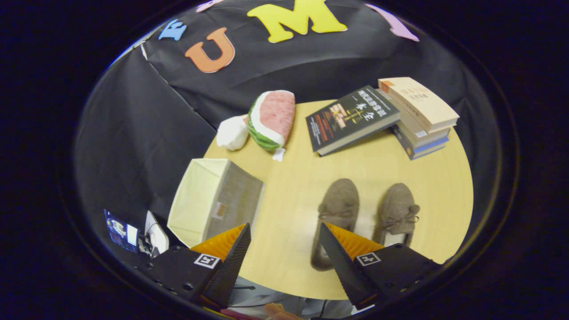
For my depth test, please say which of the worktop @ (289, 249) and the spot at (379, 246) is the farther object.
A: the spot at (379, 246)
B: the worktop @ (289, 249)

B

How far from the worktop @ (289, 249) is the spot at (365, 159)?
A: 49.0 cm
B: 33.3 cm

B

Work out whether the spot at (390, 173) or the spot at (235, 106) is the more distant one.
A: the spot at (235, 106)
B: the spot at (390, 173)

A

